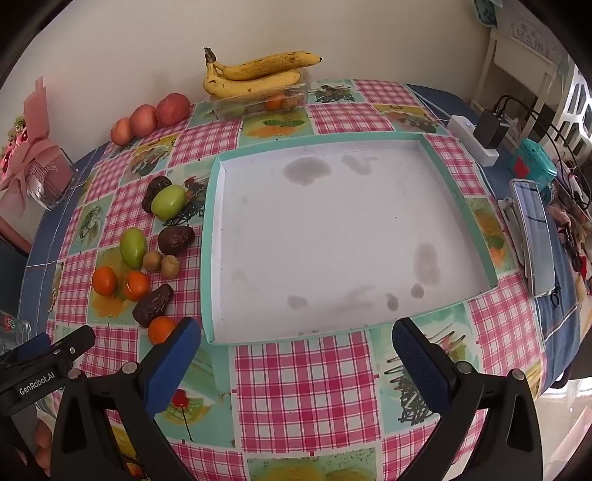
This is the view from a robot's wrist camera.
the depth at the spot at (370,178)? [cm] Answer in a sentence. Looking through the camera, the spot at (370,178) is about 26 centimetres away.
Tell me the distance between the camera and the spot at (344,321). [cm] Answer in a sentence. The spot at (344,321) has a depth from the camera of 20 centimetres.
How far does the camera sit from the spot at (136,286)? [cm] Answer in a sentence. The camera sees the spot at (136,286) at a depth of 20 centimetres.
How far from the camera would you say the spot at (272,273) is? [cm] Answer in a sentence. The camera is separated from the spot at (272,273) by 22 centimetres.
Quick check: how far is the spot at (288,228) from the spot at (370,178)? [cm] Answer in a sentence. As the crow flies, the spot at (288,228) to the spot at (370,178) is 12 centimetres.
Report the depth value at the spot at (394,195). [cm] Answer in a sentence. The spot at (394,195) is at a depth of 25 centimetres.
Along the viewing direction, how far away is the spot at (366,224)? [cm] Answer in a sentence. Seen from the camera, the spot at (366,224) lies at a depth of 23 centimetres.
